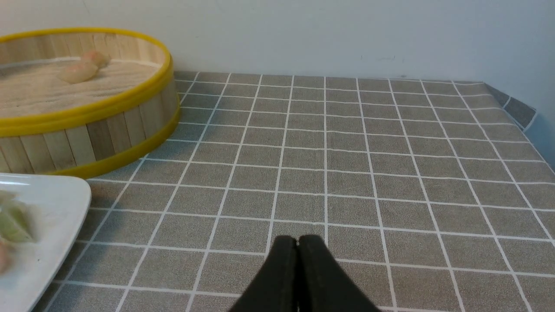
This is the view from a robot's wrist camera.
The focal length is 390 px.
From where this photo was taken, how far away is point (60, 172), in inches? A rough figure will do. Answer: 14 in
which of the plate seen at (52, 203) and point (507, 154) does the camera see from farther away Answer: point (507, 154)
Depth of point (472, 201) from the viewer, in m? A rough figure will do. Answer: 0.36 m
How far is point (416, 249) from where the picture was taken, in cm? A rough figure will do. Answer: 31 cm
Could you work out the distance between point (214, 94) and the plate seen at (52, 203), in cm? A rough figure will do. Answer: 26 cm
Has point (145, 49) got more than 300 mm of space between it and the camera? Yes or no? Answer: yes
